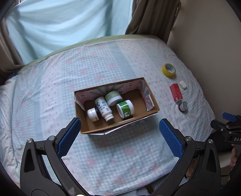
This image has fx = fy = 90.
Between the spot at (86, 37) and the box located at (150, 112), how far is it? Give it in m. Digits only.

0.921

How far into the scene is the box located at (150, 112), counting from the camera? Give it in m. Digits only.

0.351

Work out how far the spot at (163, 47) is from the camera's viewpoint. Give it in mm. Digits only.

701

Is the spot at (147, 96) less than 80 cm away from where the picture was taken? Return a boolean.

true

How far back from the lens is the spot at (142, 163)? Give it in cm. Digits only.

31.0

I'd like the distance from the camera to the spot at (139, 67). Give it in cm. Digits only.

55.2

